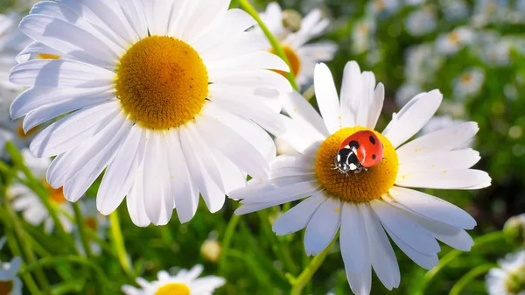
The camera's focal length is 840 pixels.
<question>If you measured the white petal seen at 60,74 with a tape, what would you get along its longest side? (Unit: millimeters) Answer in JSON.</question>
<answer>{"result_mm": 15}</answer>
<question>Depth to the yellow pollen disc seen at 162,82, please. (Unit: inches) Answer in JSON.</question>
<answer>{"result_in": 4.9}</answer>
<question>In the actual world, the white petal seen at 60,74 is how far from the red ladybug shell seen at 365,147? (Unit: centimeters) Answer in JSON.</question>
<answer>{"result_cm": 4.4}</answer>
